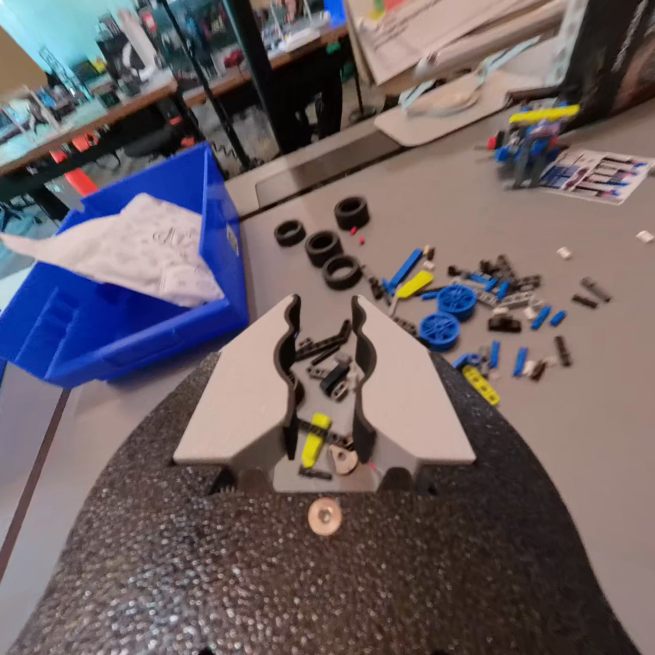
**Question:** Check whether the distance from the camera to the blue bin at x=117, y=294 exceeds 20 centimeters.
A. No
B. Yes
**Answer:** B. Yes

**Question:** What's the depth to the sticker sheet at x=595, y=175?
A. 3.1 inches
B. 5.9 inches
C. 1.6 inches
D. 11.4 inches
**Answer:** D. 11.4 inches

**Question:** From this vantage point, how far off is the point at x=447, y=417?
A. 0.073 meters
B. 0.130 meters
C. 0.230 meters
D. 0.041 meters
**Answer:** A. 0.073 meters

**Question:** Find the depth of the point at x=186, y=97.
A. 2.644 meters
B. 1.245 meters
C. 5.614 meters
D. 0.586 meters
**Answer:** B. 1.245 meters

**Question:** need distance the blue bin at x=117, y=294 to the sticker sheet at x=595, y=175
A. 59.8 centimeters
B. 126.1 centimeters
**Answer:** A. 59.8 centimeters

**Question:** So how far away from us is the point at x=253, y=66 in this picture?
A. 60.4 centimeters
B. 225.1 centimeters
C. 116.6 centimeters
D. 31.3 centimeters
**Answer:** A. 60.4 centimeters

